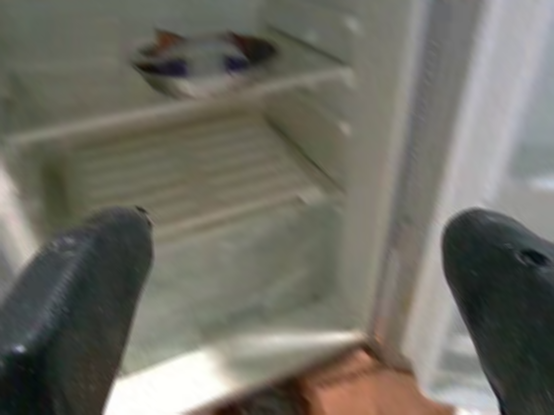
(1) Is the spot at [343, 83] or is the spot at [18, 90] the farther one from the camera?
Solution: The spot at [343, 83] is further away.
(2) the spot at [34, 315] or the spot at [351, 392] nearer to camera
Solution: The nearer one is the spot at [34, 315].
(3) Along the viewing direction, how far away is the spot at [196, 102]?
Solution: Looks like 19.0 in.
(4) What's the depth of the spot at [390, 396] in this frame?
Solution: Roughly 28.2 in from the viewpoint.
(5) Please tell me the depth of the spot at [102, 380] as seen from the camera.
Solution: Somewhere near 3.0 in.
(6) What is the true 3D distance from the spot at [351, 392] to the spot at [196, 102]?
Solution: Straight line: 19.8 in.
